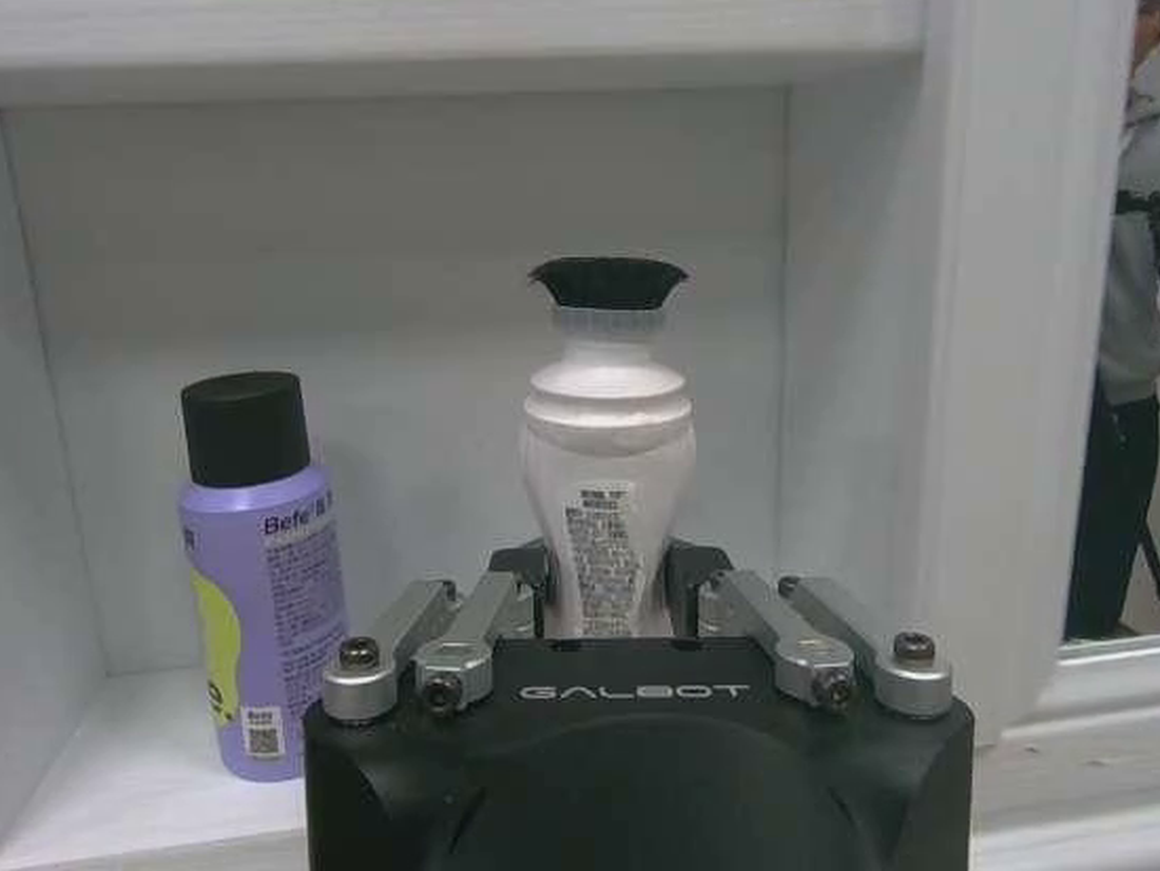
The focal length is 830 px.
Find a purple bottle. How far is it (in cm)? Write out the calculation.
Location: (258, 521)
Edge pixels: (241, 374), (286, 776)
Size in the image = sqrt((286 - 241)^2 + (776 - 374)^2) = 405 px
Actual size: about 12.3 cm
Depth = focal length * actual size / size in the image = 830 * 12.3 / 405 = 25.2 cm
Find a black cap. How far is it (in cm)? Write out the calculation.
Location: (245, 418)
Edge pixels: (186, 438), (305, 421)
Size in the image = sqrt((305 - 186)^2 + (438 - 421)^2) = 120 px
Actual size: about 3.3 cm
Depth = focal length * actual size / size in the image = 830 * 3.3 / 120 = 22.8 cm
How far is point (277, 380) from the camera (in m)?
0.244
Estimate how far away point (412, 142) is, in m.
0.285
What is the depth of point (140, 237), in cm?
27.9
